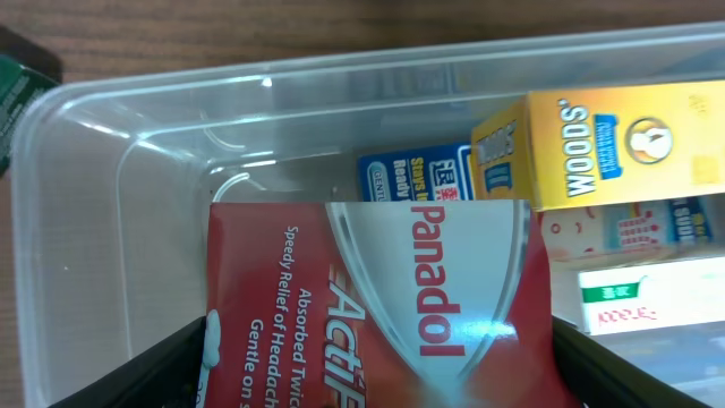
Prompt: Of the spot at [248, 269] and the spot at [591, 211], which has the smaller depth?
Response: The spot at [248, 269].

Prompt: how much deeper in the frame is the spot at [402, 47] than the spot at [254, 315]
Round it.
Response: 13 cm.

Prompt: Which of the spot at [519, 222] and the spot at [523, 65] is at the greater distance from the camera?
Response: The spot at [523, 65].

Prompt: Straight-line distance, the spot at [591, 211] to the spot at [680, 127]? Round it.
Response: 6 cm.

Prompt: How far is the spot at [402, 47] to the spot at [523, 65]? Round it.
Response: 11 cm.

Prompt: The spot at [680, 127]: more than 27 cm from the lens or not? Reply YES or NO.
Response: NO.

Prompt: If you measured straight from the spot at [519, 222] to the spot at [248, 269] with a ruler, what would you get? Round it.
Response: 6 cm.

